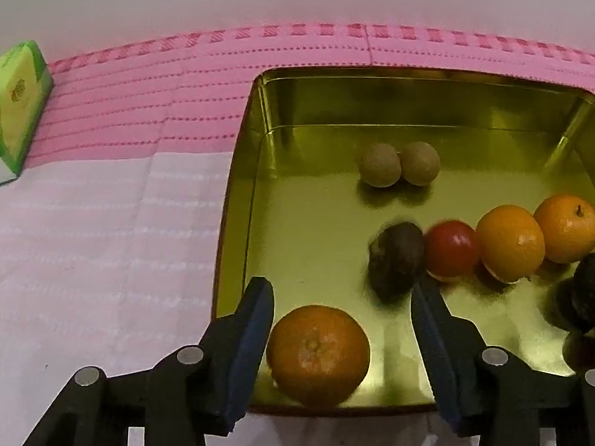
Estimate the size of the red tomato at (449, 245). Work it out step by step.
Physical span ≈ 2.8 cm
Endpoints: (446, 221), (454, 280)
Apparent span = √((454 − 446)² + (280 − 221)²) = 60 px
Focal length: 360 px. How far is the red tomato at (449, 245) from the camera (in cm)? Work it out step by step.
Depth = focal length × physical span / apparent span = 360 × 2.8 / 60 = 16.8 cm
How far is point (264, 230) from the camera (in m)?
0.19
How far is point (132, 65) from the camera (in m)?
0.28
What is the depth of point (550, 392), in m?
0.06
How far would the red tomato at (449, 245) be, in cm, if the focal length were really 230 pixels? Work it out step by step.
Depth = focal length × physical span / apparent span = 230 × 2.8 / 60 = 10.7 cm
